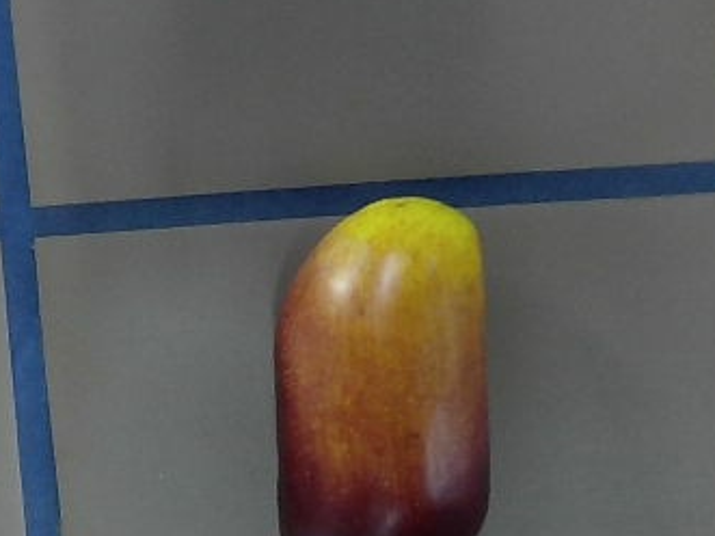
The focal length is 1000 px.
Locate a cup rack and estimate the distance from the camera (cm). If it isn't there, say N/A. N/A
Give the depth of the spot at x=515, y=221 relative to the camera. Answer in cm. 31.7 centimeters
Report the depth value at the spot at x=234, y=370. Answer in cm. 31.6 centimeters
